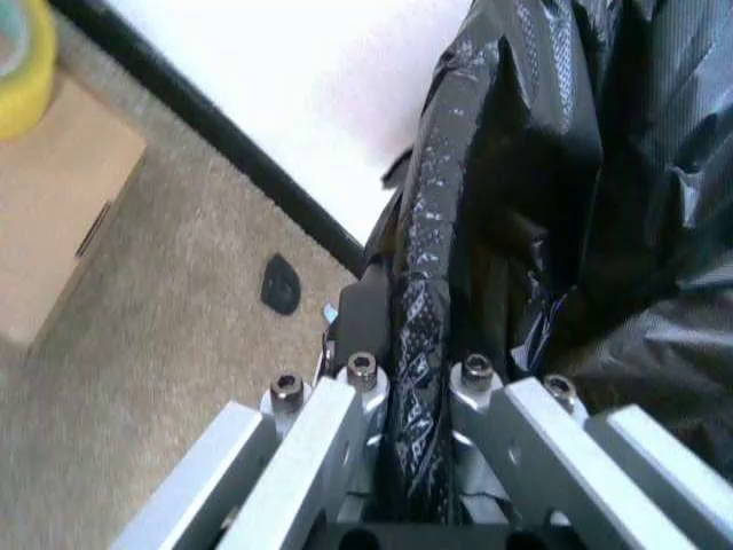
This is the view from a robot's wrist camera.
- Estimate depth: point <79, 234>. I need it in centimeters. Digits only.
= 33.1
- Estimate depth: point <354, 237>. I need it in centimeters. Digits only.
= 56.5
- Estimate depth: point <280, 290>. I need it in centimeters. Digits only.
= 52.3
